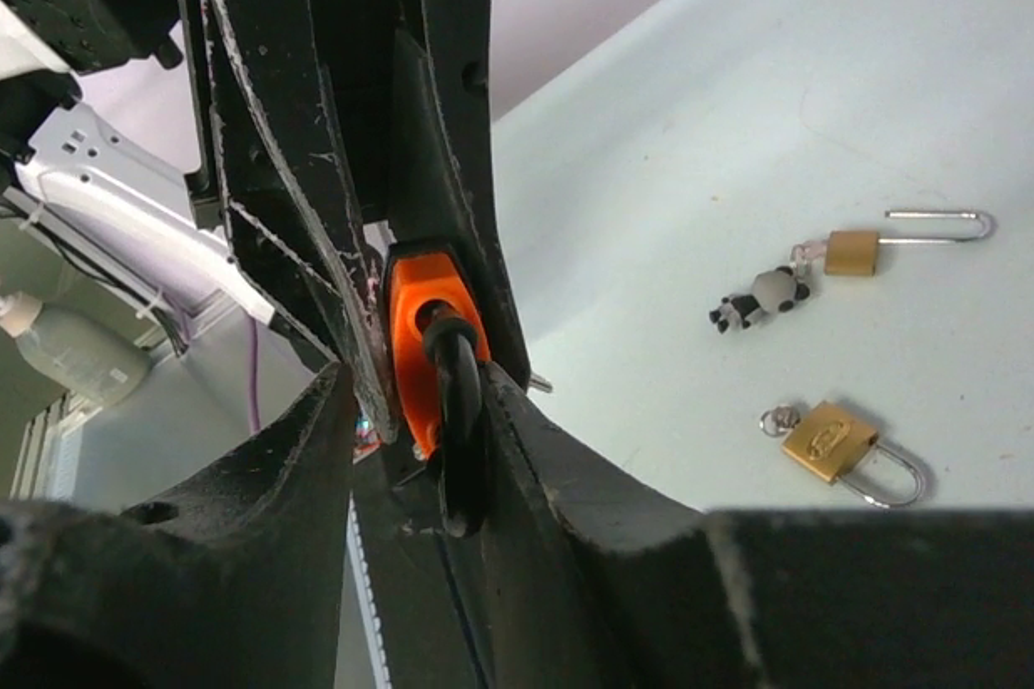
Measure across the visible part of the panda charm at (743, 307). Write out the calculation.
Actual span ≈ 5.8 cm
Edges: (712, 323), (800, 279)
Span in pixels = sqrt((800 - 712)^2 + (323 - 279)^2) = 98 px
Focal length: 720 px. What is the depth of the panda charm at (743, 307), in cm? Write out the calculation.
Distance from the camera = focal length * actual span / span in pixels = 720 * 5.8 / 98 = 42.6 cm
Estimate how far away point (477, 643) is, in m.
0.430
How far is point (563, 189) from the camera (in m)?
0.636
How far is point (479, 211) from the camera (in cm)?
17.7
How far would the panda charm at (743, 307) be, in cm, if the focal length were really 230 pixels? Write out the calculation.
Distance from the camera = focal length * actual span / span in pixels = 230 * 5.8 / 98 = 13.6 cm
